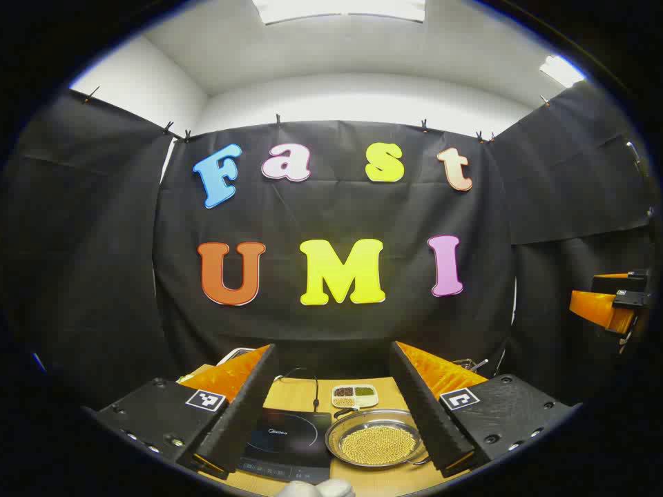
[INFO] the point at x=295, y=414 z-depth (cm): 48.4
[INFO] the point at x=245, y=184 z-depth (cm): 90.1
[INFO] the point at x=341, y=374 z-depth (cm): 78.6
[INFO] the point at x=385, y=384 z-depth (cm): 65.3
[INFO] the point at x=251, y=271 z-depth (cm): 84.5
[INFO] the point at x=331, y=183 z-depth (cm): 91.6
